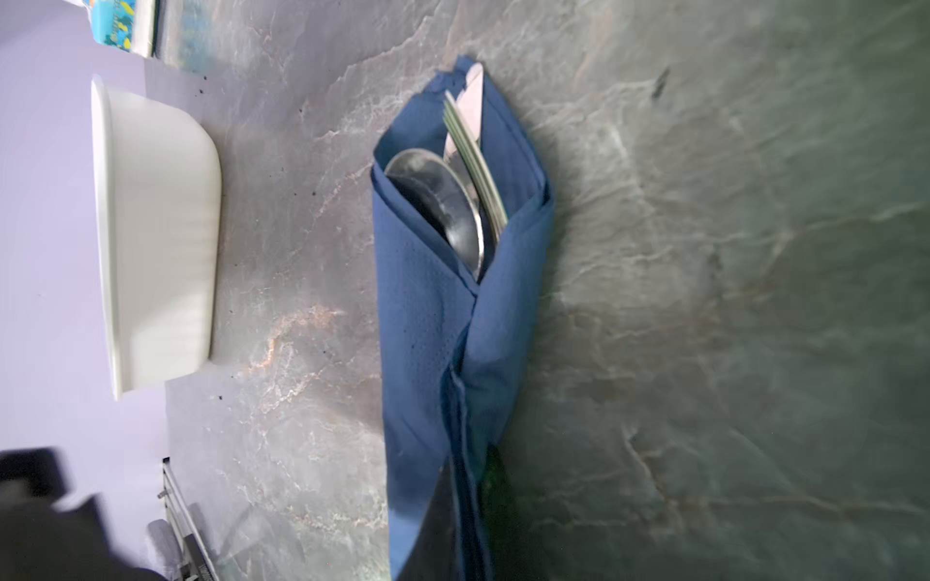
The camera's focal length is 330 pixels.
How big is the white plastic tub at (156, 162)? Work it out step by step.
Actual span ≈ 22.2 cm
Opposite edges: (152, 101), (170, 378)
Apparent span = √((170 − 152)² + (378 − 101)²) = 278 px
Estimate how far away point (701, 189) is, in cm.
6.5
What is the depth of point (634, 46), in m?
0.071
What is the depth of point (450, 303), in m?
0.098
